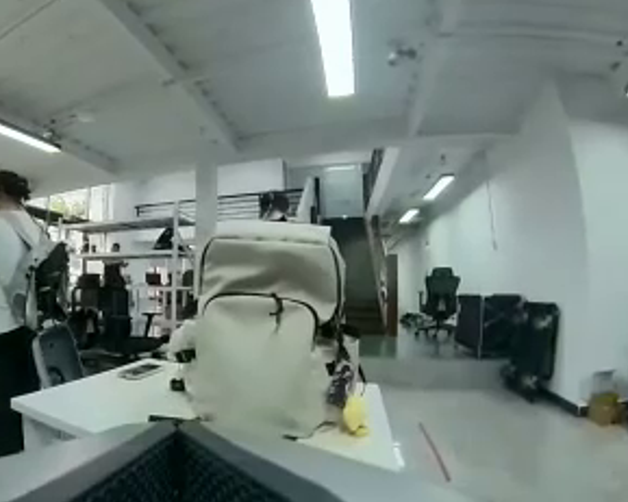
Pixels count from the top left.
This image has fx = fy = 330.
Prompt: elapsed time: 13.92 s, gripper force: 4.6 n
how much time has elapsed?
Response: 13.92 s have elapsed.

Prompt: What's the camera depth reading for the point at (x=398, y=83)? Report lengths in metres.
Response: 3.12m.

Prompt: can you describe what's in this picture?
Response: it's a bright white workshop or office space with a cream backpack on a white table, shelves and a person off to the left, and a black office chair further back on the right.

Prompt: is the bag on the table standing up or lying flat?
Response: standing upright

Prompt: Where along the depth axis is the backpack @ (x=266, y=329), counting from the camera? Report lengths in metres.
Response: 0.62m.

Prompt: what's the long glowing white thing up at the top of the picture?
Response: it's a ceiling light.

